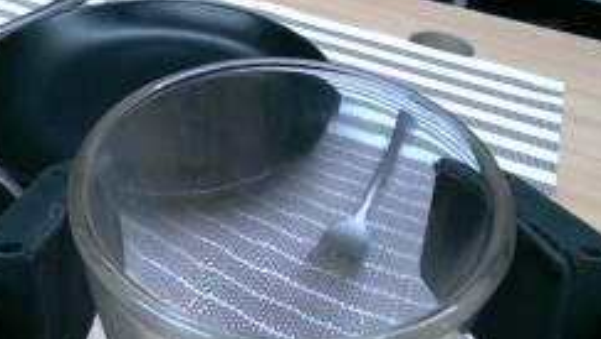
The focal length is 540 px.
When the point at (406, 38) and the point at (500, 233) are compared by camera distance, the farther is the point at (406, 38).
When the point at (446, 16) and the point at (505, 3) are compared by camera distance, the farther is the point at (505, 3).
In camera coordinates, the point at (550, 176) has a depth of 32.2 centimetres.
